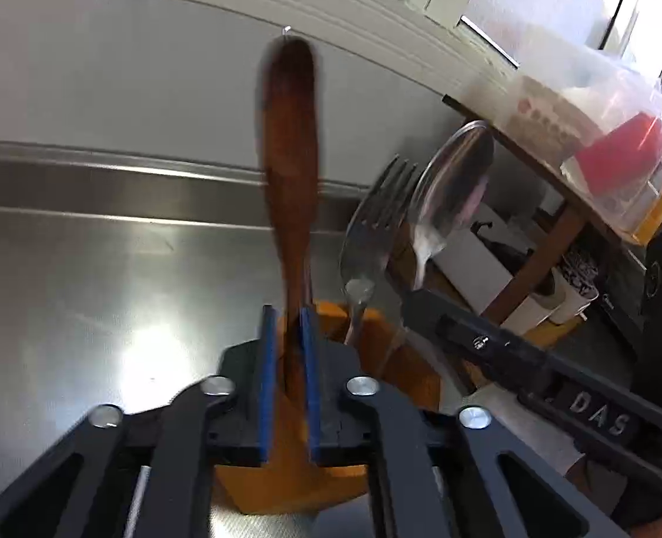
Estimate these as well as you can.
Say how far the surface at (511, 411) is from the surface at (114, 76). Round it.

0.46 meters.

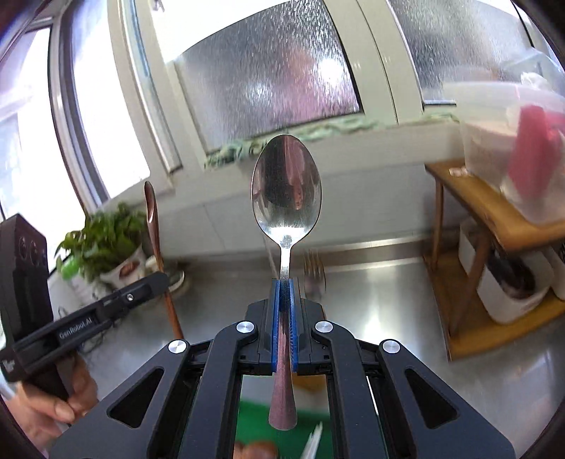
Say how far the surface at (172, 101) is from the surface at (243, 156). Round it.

0.21 meters.

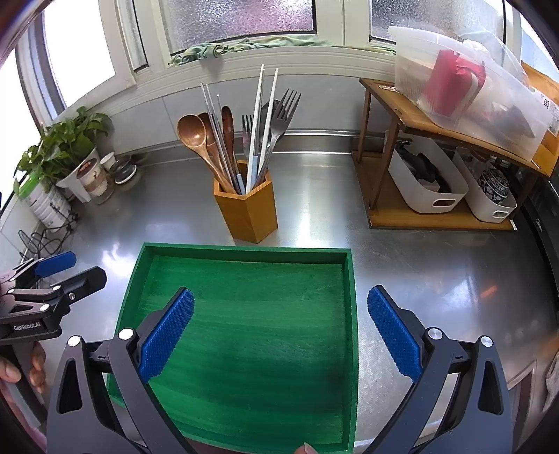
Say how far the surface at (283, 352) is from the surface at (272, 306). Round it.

0.06 meters.

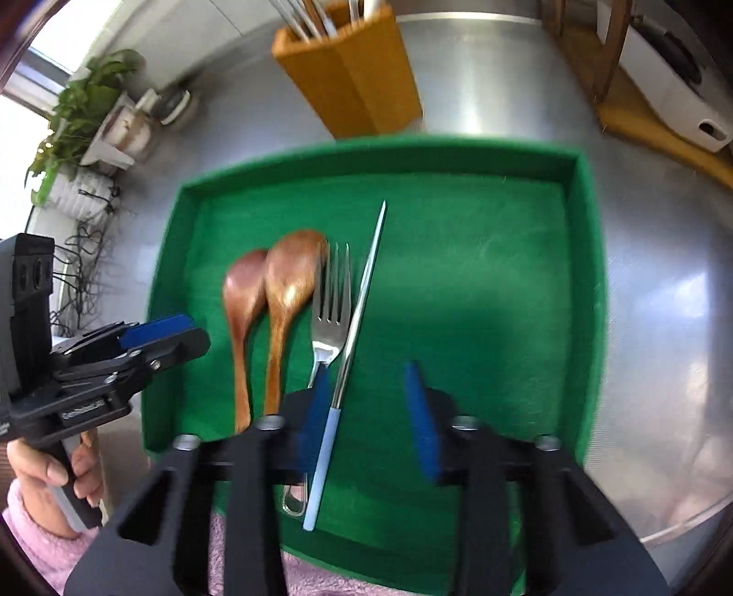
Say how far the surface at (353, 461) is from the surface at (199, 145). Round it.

0.40 meters.

